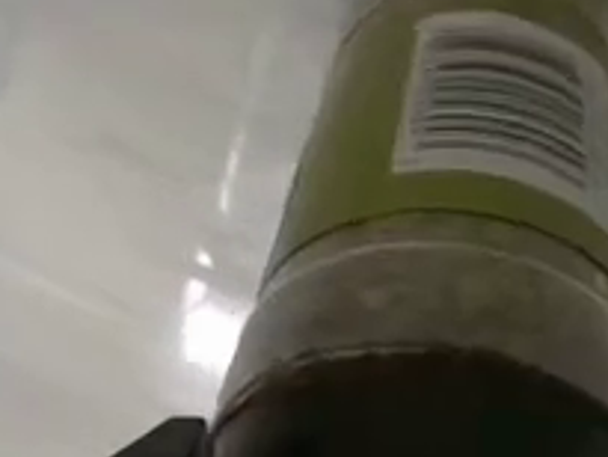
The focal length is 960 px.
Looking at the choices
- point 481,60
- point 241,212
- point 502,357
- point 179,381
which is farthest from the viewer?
point 179,381

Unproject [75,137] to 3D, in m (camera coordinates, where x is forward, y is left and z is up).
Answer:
(0.183, 0.043, 0.017)

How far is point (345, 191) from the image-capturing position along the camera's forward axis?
0.342 ft

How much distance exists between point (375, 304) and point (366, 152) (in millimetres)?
25

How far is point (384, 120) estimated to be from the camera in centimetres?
11.1

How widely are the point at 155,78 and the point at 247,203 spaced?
0.093 feet

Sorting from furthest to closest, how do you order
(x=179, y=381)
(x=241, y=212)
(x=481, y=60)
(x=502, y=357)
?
(x=179, y=381), (x=241, y=212), (x=481, y=60), (x=502, y=357)

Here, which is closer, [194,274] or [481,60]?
[481,60]

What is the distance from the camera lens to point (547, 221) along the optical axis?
0.097 meters

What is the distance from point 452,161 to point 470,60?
0.019 meters

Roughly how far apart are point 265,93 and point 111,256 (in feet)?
0.190

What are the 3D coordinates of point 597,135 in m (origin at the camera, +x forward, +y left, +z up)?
(0.113, -0.035, 0.011)

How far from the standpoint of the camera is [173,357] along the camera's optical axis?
21.7cm

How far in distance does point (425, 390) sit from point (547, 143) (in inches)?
1.51

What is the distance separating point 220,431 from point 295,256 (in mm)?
21

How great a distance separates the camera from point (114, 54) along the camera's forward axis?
0.169m

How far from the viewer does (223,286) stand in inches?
7.77

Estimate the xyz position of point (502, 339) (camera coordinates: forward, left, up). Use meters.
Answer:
(0.084, -0.018, -0.010)

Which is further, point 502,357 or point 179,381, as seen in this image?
point 179,381

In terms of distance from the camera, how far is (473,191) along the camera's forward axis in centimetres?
9.8

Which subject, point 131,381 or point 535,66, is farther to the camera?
point 131,381

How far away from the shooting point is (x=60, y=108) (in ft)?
0.590

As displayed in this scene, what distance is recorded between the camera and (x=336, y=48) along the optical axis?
0.506ft
